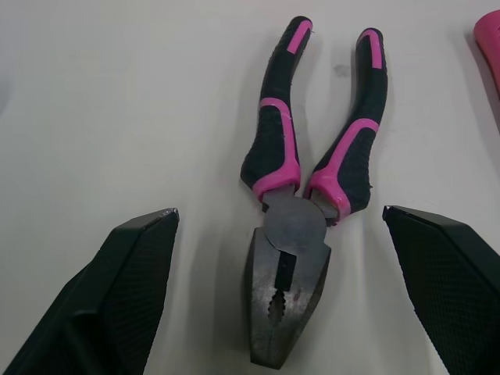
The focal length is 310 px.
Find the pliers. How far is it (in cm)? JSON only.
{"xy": [289, 255], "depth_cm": 9.5}
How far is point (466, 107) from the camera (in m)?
0.14
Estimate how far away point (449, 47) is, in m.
0.16
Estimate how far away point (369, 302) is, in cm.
10.3
